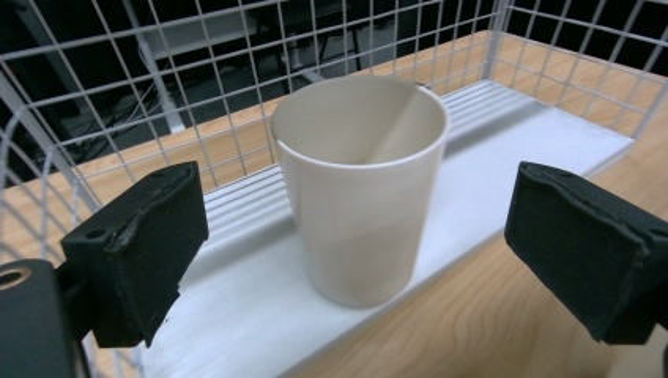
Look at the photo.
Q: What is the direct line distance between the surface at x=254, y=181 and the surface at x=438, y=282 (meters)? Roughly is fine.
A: 0.16 m
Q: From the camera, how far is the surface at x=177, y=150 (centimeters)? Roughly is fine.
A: 33 cm
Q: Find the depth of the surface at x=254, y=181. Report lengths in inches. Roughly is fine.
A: 11 in
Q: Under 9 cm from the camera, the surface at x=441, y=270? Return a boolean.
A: False
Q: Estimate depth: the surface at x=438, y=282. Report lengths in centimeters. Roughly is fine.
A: 22 cm
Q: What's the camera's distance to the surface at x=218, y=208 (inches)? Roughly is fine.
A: 10 in
